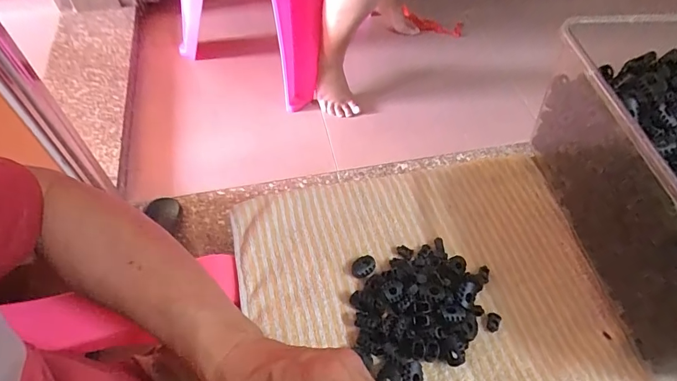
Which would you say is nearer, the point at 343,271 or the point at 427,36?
the point at 343,271

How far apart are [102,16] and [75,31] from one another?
8.7cm

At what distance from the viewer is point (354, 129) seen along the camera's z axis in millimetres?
1284

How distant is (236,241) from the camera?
39.0 centimetres

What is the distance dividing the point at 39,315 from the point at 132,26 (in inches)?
39.01

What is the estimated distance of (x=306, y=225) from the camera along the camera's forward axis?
0.402 meters

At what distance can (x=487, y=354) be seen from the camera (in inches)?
13.34

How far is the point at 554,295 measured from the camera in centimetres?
37.7

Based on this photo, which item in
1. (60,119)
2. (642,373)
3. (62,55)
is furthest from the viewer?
(62,55)

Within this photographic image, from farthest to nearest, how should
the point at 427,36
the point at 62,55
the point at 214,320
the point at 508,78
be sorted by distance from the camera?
1. the point at 427,36
2. the point at 508,78
3. the point at 62,55
4. the point at 214,320

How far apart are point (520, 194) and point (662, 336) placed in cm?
16.9

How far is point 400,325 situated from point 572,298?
16.3 cm

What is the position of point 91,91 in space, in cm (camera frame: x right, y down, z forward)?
(-63.8, -25.6, 108.3)

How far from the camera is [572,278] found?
0.384 metres

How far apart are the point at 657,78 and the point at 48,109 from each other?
779 millimetres

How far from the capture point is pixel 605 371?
0.335 meters

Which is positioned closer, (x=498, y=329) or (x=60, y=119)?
(x=498, y=329)

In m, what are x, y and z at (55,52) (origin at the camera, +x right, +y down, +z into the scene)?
(-0.780, -0.379, 1.152)

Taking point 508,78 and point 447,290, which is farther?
point 508,78

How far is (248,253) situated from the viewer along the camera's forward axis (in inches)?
14.86

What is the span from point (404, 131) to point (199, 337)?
1183mm

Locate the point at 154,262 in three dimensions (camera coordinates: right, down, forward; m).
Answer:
(-0.138, 0.054, 0.314)

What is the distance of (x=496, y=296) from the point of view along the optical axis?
36.8cm
